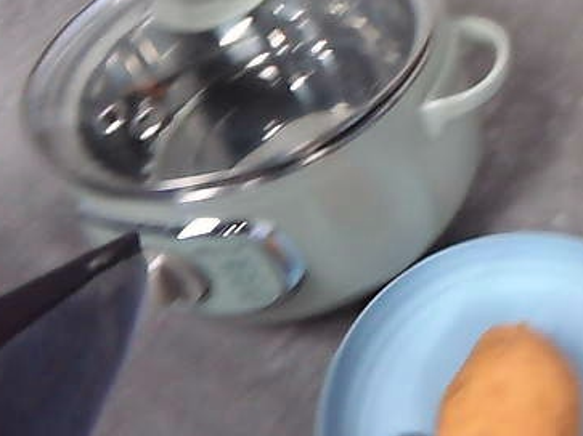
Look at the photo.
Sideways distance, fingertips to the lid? 124mm to the left
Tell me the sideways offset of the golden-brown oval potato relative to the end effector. 47mm to the right
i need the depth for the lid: Approximately 506mm
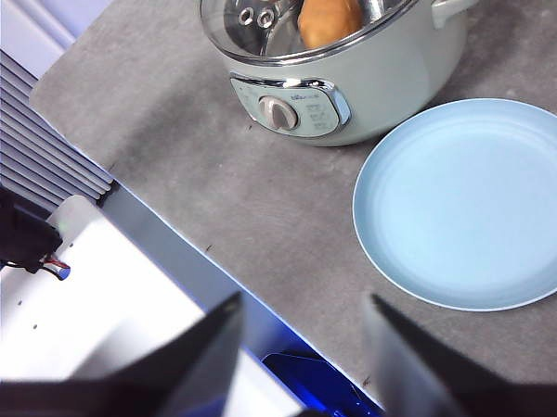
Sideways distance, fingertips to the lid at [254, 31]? 52mm to the left
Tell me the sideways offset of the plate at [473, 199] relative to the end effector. 150mm to the right
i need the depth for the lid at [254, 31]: Approximately 445mm
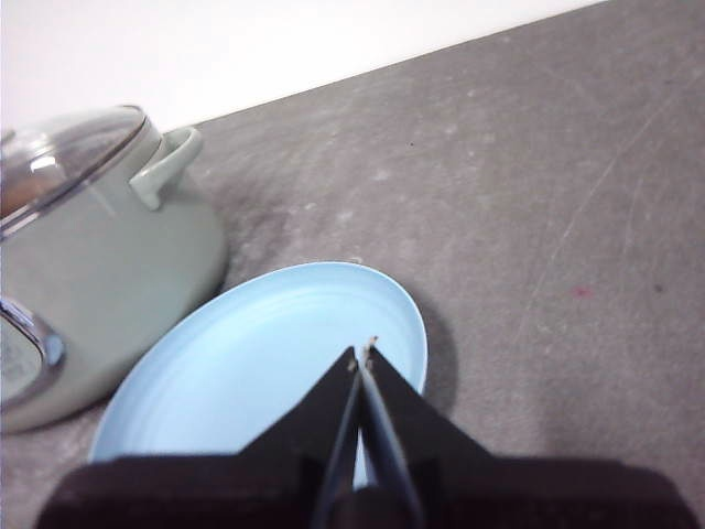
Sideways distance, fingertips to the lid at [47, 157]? 264mm to the left
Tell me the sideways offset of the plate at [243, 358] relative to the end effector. 77mm to the left
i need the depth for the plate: Approximately 327mm
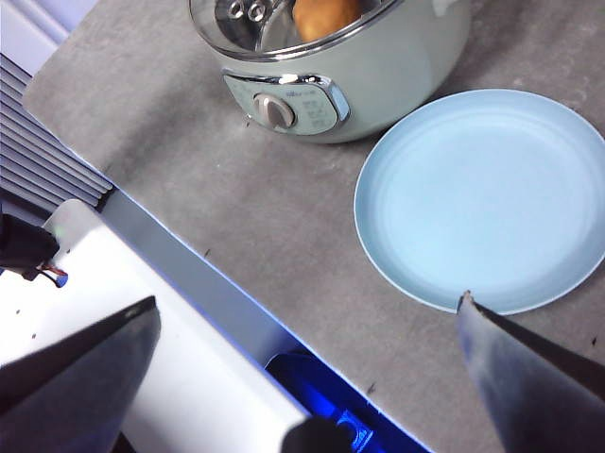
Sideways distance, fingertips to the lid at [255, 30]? 54mm to the left
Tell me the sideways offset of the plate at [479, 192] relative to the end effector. 145mm to the right
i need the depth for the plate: Approximately 364mm
